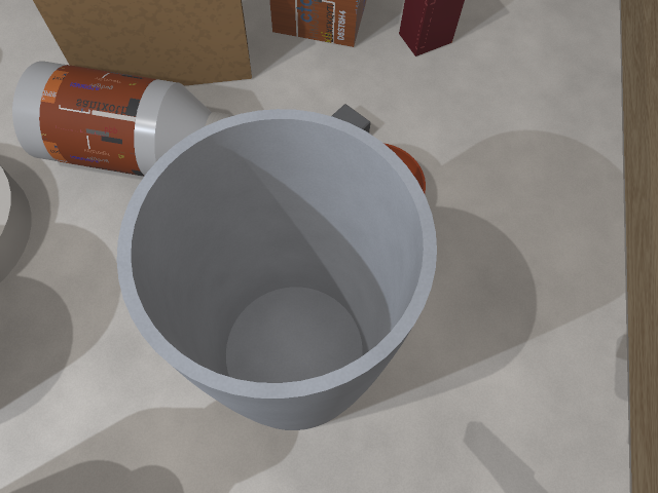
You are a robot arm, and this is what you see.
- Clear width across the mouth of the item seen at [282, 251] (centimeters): 8.6
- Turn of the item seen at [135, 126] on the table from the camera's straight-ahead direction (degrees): 82
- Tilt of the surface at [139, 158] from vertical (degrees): 18
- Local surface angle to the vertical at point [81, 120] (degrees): 53
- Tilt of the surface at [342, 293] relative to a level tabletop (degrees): 85
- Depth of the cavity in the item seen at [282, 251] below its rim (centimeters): 13.8
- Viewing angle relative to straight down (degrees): 25
